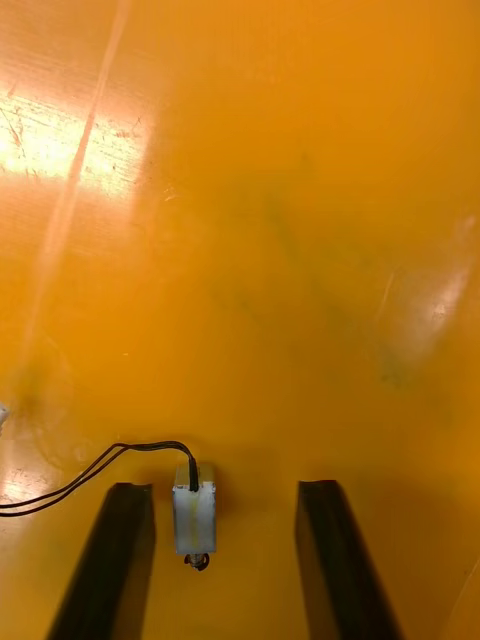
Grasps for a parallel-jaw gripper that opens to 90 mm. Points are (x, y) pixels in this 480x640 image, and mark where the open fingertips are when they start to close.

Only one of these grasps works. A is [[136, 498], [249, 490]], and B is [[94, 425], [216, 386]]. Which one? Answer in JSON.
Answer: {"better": "A", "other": "misses"}

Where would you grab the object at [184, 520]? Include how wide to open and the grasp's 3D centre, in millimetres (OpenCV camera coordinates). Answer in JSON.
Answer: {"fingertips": [[131, 496], [253, 490]], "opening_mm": 34, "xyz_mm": [-10, 51, 110]}

